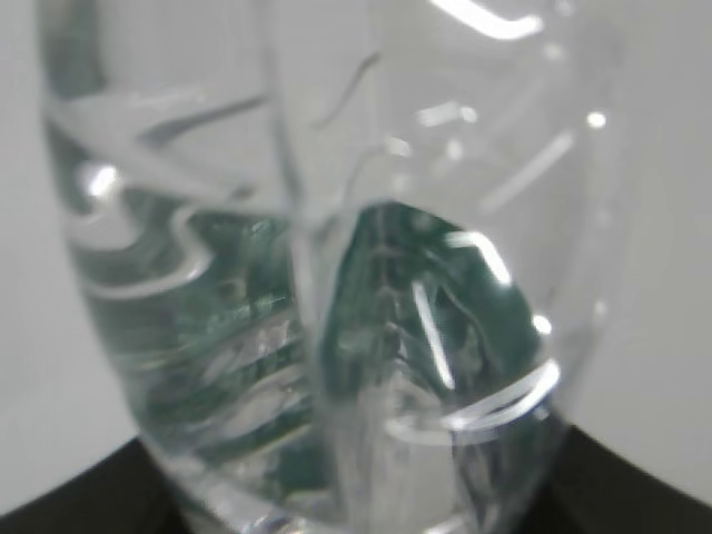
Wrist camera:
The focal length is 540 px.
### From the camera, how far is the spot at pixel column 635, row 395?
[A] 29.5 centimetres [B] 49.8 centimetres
A

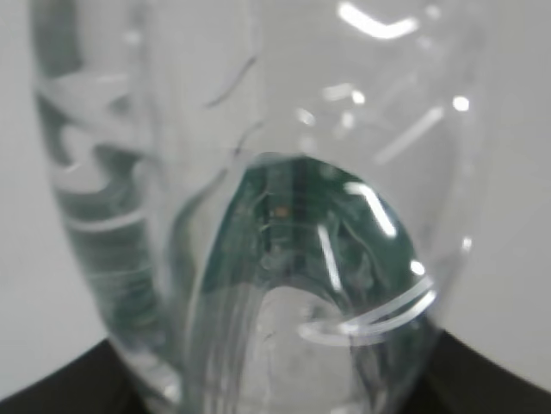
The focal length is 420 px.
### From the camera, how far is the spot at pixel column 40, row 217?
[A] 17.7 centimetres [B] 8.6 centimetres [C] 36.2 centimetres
C

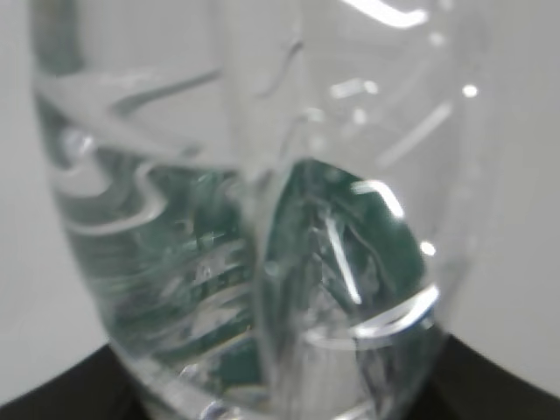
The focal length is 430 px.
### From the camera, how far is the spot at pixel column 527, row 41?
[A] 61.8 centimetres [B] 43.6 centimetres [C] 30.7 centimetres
C

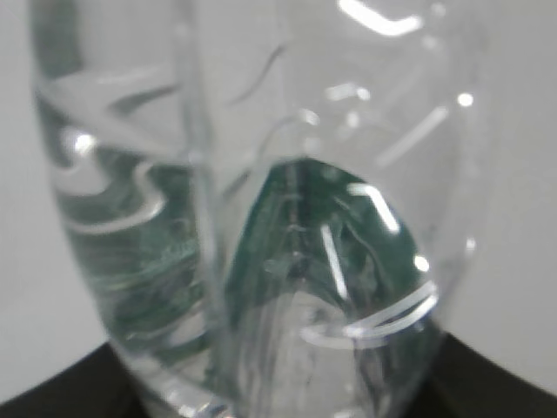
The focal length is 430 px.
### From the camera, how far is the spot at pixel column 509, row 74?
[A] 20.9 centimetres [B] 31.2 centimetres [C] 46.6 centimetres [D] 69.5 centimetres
B

